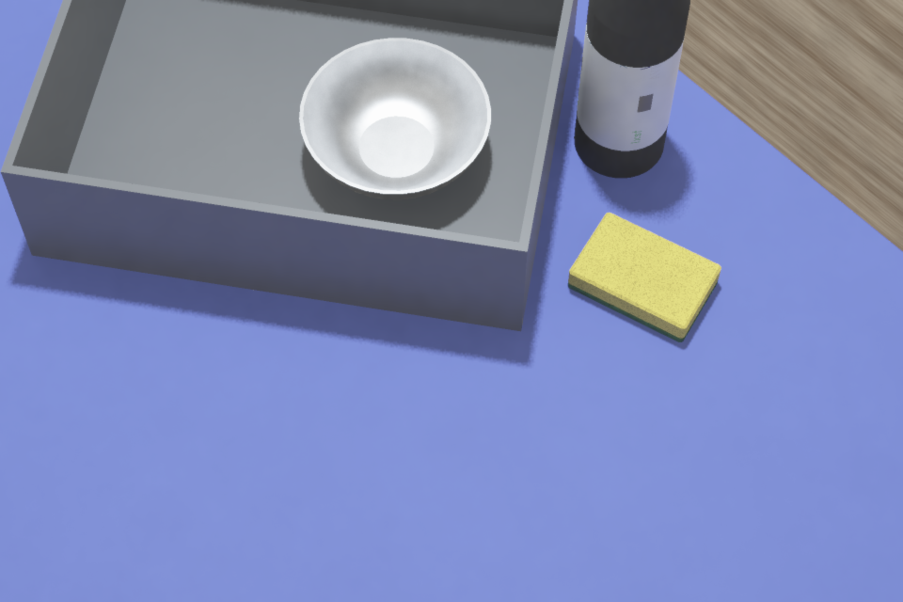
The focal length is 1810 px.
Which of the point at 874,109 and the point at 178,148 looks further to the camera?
the point at 874,109

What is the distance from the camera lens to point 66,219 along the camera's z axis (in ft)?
4.60

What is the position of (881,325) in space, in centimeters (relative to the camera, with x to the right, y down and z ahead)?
(34.1, 2.0, 143.2)

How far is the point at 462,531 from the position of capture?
1.34 m

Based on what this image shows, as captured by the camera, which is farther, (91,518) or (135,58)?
(135,58)

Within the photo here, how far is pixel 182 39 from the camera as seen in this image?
1.57 m

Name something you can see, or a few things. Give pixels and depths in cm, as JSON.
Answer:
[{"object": "sponge", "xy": [643, 277], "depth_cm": 142.5}]

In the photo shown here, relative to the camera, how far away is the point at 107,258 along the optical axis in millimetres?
1444

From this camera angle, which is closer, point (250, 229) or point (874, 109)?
point (250, 229)

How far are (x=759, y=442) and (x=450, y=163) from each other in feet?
1.12

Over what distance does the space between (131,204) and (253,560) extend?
0.926 ft

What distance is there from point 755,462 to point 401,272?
30.6 cm

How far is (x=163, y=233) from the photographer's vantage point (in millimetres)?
1395

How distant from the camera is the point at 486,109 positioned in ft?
4.83

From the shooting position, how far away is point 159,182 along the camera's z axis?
149.4cm

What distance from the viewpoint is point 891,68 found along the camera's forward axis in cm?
182.6

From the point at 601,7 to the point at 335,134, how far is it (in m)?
0.28

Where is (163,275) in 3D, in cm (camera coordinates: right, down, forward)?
(-23.1, -2.1, 145.2)
